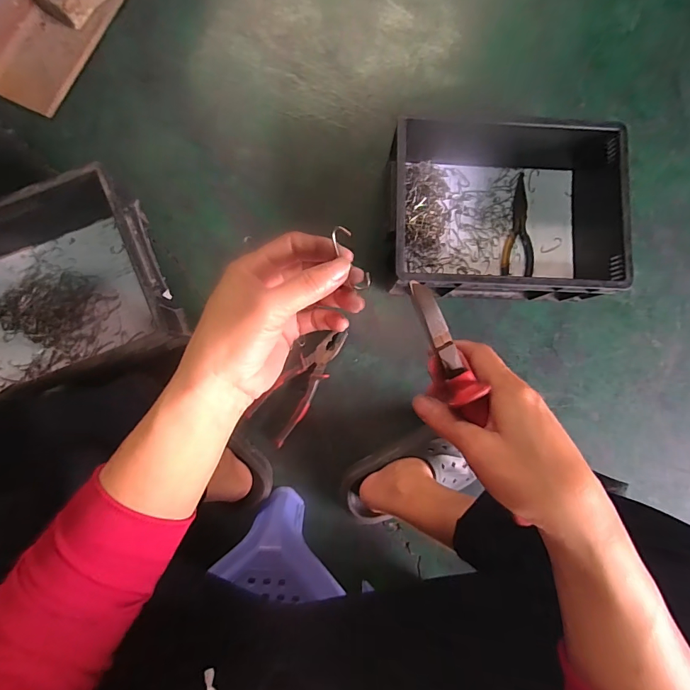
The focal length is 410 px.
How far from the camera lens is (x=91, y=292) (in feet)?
2.10

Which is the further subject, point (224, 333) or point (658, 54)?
point (658, 54)

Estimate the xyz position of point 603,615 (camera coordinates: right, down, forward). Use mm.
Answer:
(133, 140, 211)

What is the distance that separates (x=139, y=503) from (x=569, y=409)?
0.65 m

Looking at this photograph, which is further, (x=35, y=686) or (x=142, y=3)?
(x=142, y=3)

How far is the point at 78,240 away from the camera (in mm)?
634

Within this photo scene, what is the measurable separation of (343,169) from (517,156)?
29.0 centimetres

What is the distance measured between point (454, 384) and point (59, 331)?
63.3 cm

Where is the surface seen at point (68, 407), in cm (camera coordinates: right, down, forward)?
(-28.5, 6.5, 42.0)

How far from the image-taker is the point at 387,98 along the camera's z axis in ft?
2.24

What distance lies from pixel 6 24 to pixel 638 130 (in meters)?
1.03

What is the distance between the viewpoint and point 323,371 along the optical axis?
2.097ft

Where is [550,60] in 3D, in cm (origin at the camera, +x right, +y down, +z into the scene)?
(36.7, -50.9, 72.9)

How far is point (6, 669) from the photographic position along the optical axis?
20.9cm

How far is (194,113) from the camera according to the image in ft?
2.21

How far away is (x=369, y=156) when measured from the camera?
669mm

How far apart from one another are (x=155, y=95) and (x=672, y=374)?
986mm

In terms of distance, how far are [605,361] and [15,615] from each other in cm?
77.3

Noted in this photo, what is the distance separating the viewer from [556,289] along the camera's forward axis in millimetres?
590

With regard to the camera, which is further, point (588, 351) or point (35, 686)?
point (588, 351)

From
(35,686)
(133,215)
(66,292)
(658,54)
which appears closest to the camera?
(35,686)

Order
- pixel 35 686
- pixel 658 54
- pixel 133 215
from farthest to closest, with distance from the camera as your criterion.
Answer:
pixel 658 54, pixel 133 215, pixel 35 686

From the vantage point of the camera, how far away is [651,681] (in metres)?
0.20
